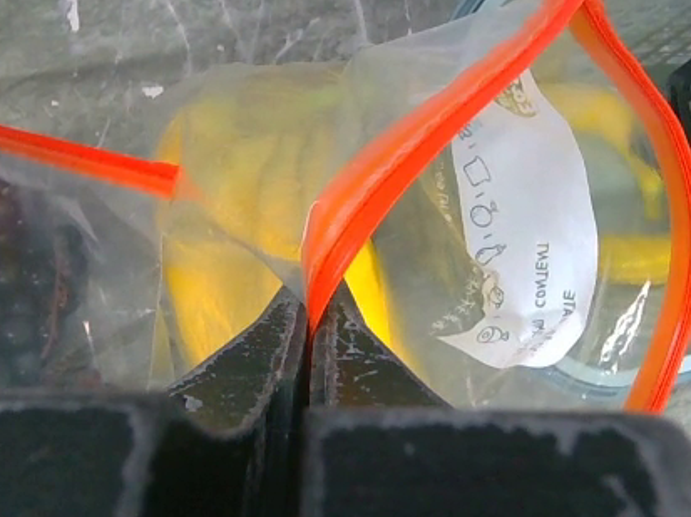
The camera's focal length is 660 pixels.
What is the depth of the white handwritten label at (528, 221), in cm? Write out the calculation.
True size ≈ 4.4 cm
Edge pixels: (462, 218), (594, 225)
Apparent size = sqrt((594 - 462)^2 + (225 - 218)^2) = 132 px
Distance = focal length * true size / apparent size = 660 * 4.4 / 132 = 22.0 cm
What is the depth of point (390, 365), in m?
0.09
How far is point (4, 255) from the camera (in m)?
0.36
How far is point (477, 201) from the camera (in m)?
0.23
